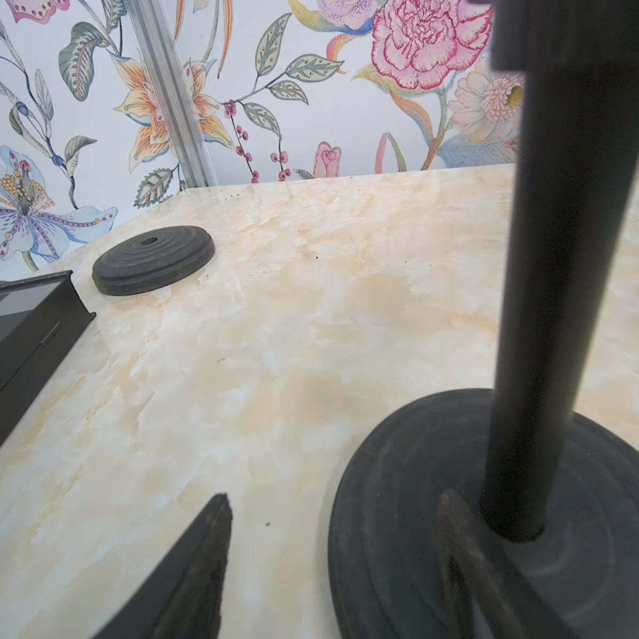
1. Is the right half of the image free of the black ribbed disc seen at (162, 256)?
Yes
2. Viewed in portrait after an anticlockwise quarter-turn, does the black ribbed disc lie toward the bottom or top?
Bottom
